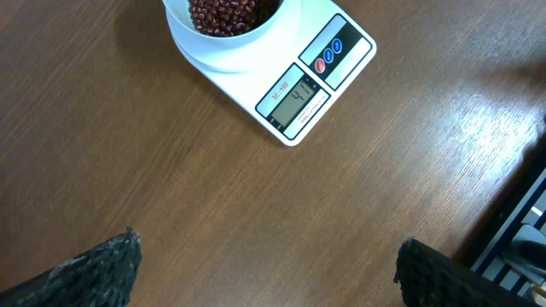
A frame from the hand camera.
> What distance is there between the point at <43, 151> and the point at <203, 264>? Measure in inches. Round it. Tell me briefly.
Around 9 in.
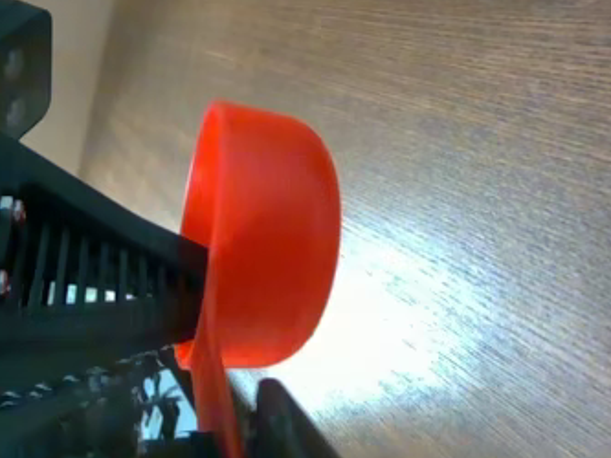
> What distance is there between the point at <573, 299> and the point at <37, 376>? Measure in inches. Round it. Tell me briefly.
Around 7 in.
